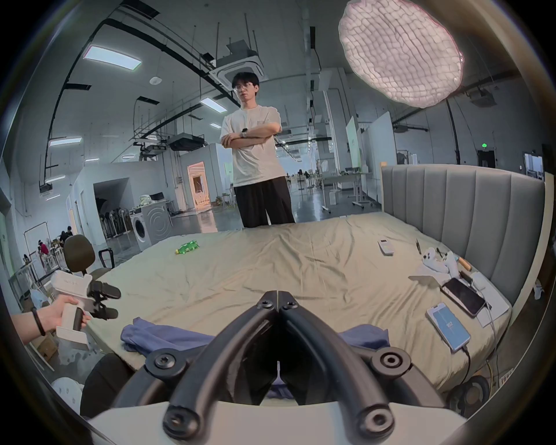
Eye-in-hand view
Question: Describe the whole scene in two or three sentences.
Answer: A bed with a beige sheet and a grey padded headboard stands in a large indoor space, with bluish-purple fabric along its near edge and electronic devices and other small items on the right. A person in a white T-shirt and dark trousers stands behind the bed with folded arms, and another person's hand holds a white and black device at the left. A washing machine, chairs and ceiling lights are visible in the background, and dark gripper fingers are in the foreground.

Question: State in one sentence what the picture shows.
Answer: A dark gripper is in front of a bed with a beige sheet, while a person with folded arms stands on the far side.

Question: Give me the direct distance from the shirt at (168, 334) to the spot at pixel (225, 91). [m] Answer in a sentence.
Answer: The distance separating the shirt at (168, 334) and the spot at pixel (225, 91) is roughly 5.41 m.

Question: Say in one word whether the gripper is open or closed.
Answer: Closed

